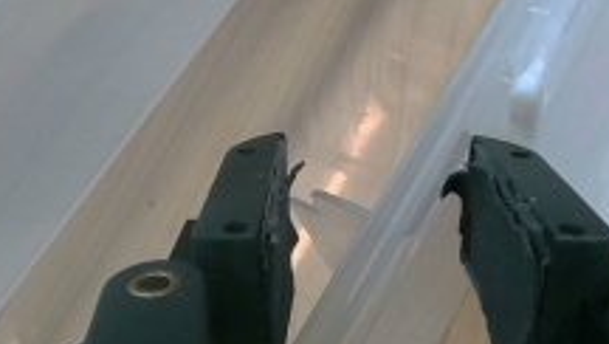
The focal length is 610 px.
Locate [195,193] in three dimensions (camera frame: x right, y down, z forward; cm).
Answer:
(-3.8, 0.8, 21.8)

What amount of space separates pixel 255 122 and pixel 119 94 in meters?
0.058

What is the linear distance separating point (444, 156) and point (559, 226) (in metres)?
0.030

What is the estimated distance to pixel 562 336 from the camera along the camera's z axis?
76mm

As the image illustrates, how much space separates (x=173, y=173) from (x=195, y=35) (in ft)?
0.210

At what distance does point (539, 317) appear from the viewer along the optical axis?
0.249 ft

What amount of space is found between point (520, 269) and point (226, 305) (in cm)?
4.0

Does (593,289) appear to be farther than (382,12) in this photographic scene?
No

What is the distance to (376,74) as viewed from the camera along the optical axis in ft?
0.751

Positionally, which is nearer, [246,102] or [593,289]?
[593,289]

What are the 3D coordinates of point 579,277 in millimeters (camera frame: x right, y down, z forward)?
(34, 13, 74)

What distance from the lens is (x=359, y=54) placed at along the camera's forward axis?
0.771 feet

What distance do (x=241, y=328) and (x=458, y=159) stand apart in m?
0.048

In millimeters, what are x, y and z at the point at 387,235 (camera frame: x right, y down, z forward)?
(13, 10, 96)

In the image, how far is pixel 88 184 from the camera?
22.9 centimetres

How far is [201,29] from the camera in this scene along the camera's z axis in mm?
255

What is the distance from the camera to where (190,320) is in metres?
0.070

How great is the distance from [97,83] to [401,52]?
122mm

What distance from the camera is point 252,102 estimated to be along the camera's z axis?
234 mm

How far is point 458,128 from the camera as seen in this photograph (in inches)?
4.17
